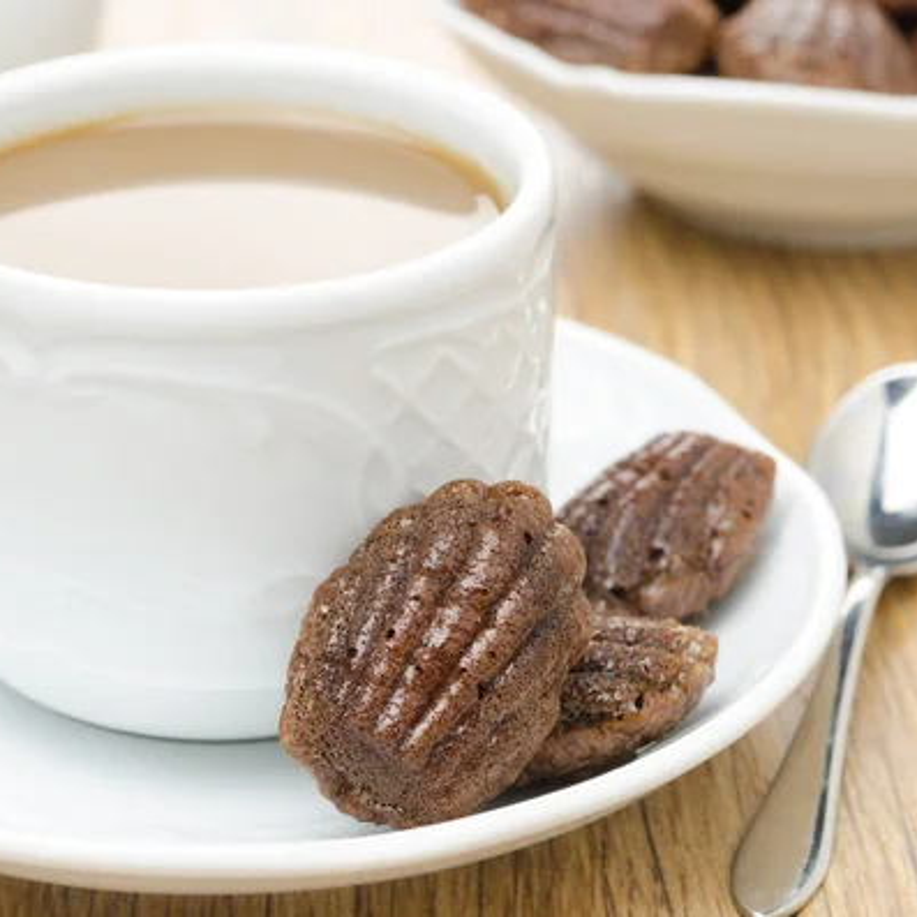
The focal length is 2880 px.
the chocolate madeleine cookie located at (440, 657), width
No need to be exact.
0.03 m

how far the white coffee cup located at (165, 398) from the chocolate madeleine cookie located at (440, 657)
No need to be exact.
0.04 m

Please tell me the depth of the white saucer as seen from the camera. No need to be exact.
0.34 m

